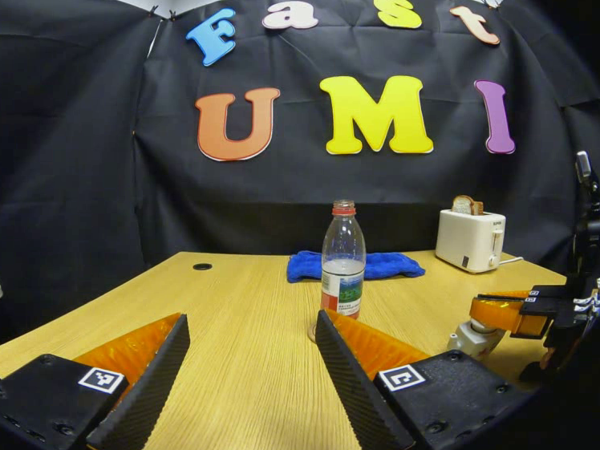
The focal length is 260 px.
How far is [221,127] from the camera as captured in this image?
736 millimetres

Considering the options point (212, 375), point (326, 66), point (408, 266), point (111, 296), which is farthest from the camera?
point (326, 66)

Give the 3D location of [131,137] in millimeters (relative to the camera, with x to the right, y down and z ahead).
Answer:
(-586, -353, 712)

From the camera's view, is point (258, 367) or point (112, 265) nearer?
point (258, 367)

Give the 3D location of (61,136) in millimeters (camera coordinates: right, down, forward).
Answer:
(-668, -286, 449)

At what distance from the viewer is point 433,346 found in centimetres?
28.8

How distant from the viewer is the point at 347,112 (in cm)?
70.2

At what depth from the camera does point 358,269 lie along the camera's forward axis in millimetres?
308

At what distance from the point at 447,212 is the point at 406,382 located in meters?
0.686

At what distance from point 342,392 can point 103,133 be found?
0.921 metres

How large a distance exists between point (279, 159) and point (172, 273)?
47.0 centimetres

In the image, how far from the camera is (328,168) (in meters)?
0.727

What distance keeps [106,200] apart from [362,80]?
3.060ft

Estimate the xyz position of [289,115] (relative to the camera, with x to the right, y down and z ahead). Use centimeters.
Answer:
(-2.2, -37.9, 71.8)

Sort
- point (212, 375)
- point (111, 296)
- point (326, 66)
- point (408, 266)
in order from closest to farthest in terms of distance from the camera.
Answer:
point (212, 375), point (111, 296), point (408, 266), point (326, 66)

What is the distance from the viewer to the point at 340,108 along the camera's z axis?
702 mm

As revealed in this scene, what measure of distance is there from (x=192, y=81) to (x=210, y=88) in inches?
3.72

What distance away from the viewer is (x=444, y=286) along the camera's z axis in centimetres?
48.3

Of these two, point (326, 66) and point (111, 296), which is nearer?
point (111, 296)

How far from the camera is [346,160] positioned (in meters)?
0.721

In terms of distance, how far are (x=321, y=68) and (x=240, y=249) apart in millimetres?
723

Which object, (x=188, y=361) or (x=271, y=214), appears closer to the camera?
(x=188, y=361)

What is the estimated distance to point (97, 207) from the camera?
0.602m
